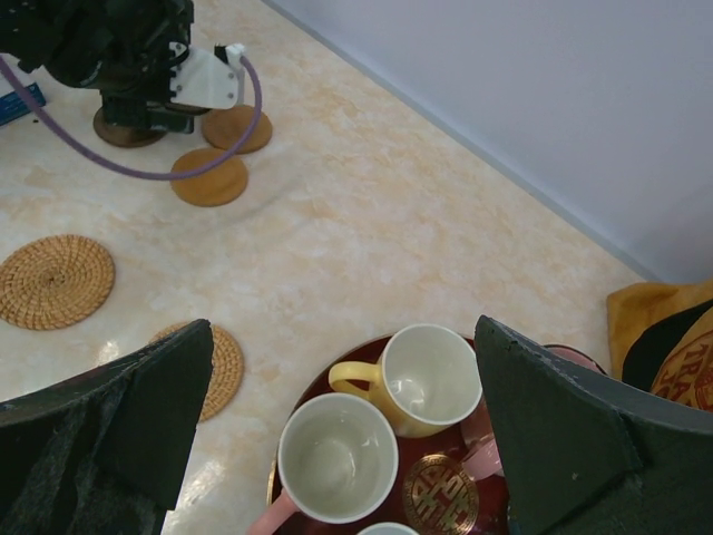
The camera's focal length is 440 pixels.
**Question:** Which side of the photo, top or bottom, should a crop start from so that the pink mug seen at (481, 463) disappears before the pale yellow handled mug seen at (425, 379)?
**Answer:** bottom

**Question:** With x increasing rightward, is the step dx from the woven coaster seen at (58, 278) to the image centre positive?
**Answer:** yes

